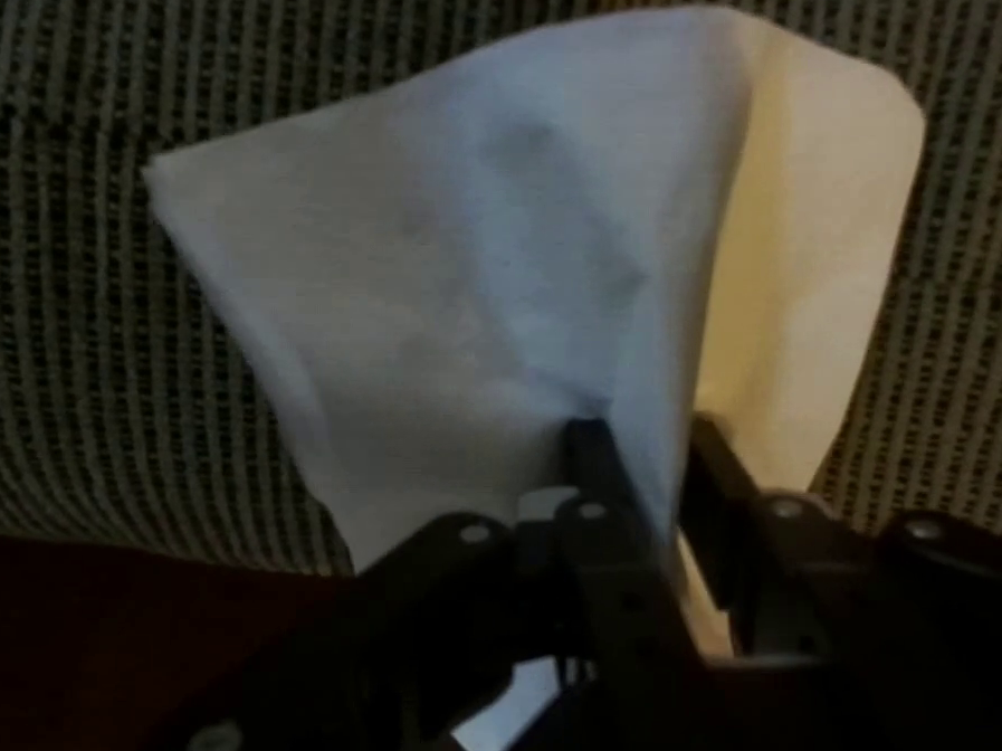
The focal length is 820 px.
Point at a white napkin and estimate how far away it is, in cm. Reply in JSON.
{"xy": [569, 233], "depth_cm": 15.1}
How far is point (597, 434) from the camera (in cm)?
15.7
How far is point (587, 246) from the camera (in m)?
0.151
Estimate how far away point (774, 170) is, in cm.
15.6
